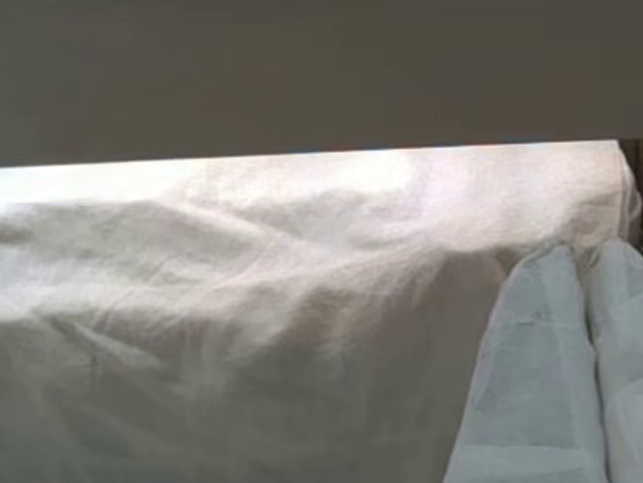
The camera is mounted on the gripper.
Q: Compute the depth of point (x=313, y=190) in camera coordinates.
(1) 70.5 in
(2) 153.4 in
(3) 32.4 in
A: 3
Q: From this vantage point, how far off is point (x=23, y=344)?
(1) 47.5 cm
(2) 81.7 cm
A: 2
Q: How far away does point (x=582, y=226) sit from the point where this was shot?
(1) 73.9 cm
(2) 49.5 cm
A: 1
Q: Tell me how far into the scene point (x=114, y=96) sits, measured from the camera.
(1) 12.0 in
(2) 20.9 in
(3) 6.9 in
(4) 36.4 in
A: 2
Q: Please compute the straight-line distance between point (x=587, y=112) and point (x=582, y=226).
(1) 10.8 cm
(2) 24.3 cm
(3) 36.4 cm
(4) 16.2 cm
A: 2
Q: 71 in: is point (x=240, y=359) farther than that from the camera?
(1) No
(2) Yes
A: 1
